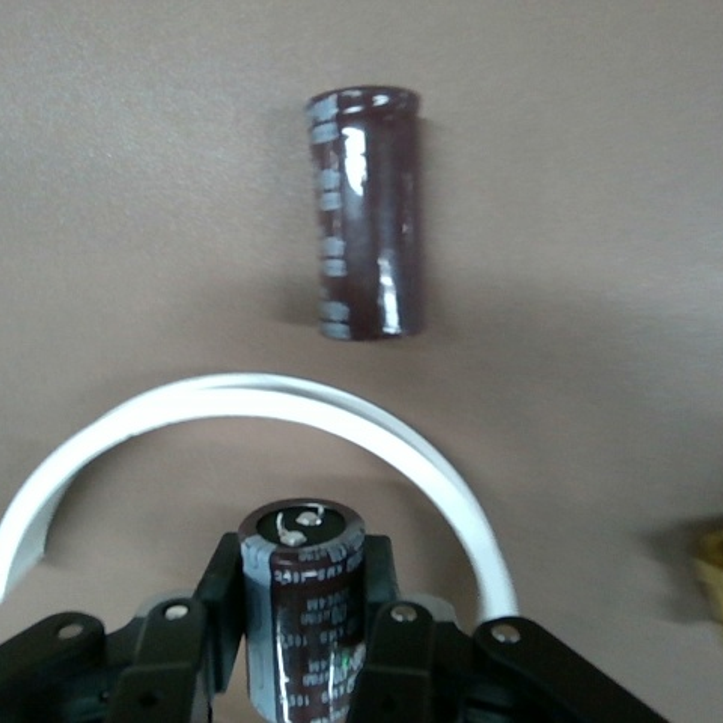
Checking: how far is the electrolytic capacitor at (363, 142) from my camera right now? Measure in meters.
0.141 m

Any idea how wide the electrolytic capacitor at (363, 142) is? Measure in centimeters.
2.5 cm

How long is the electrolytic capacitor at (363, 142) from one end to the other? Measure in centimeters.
6.1 cm

